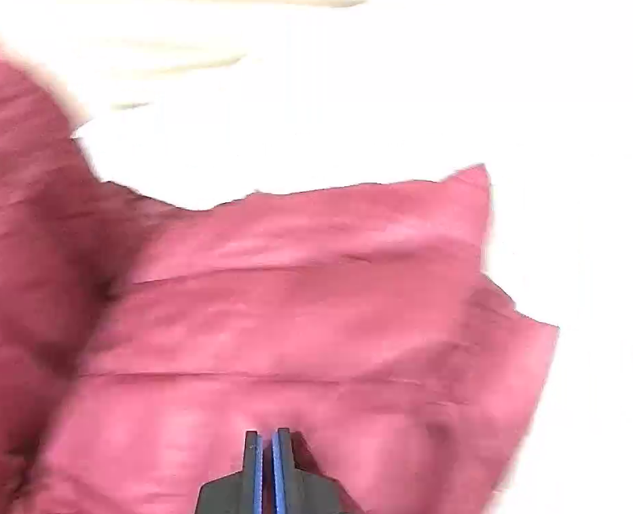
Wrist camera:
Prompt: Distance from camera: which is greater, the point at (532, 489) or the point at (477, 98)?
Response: The point at (477, 98)

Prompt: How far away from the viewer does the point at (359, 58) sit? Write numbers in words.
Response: Fifteen inches

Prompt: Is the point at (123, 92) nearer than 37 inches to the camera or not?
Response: Yes

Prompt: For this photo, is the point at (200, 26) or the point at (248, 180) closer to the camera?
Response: The point at (248, 180)

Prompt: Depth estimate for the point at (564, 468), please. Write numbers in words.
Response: Five inches

